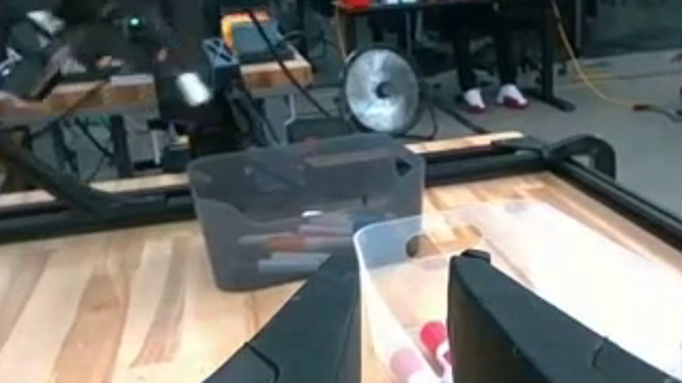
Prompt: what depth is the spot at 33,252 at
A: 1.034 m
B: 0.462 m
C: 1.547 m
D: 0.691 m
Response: D: 0.691 m

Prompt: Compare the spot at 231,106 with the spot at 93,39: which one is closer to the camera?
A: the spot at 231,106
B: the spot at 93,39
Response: B: the spot at 93,39

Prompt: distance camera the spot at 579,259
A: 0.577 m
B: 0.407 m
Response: A: 0.577 m

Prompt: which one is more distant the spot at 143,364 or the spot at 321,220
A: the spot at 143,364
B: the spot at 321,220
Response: B: the spot at 321,220

